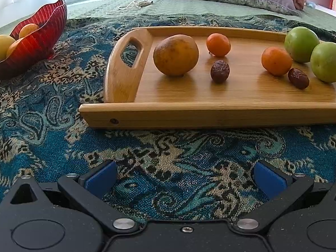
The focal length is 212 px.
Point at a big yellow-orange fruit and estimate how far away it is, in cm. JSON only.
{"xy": [176, 55], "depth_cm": 21.4}
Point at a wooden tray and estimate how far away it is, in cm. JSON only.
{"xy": [233, 114], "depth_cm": 17.0}
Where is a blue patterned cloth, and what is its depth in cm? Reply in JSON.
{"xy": [47, 108], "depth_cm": 20.5}
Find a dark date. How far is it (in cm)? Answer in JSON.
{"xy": [219, 71], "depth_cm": 22.2}
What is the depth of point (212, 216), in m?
0.116
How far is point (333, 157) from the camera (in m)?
0.151
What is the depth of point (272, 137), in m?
0.173
